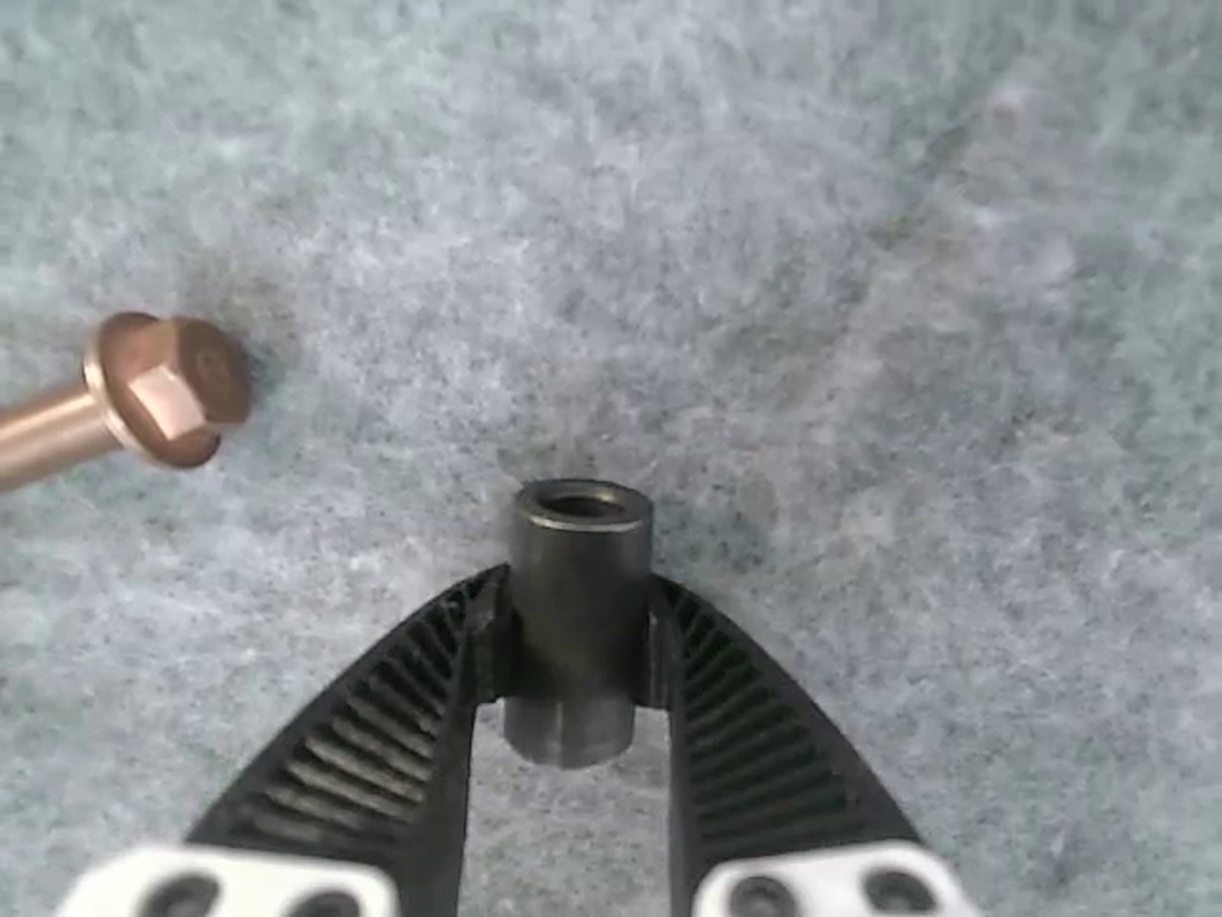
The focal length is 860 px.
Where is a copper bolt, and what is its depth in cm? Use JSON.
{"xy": [163, 383], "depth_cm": 10.0}
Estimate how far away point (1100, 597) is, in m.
0.13
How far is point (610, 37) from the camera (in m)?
0.10
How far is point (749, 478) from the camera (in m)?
0.12
